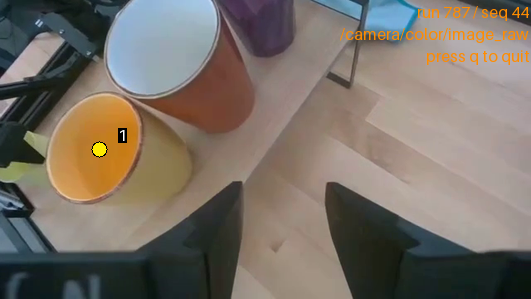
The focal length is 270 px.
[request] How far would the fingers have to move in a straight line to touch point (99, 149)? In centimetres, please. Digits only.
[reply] 21
